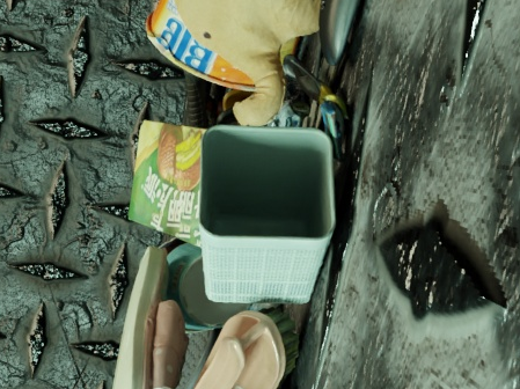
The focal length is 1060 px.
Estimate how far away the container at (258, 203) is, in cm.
75.2
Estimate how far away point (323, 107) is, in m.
0.773
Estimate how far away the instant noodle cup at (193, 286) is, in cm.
110.7
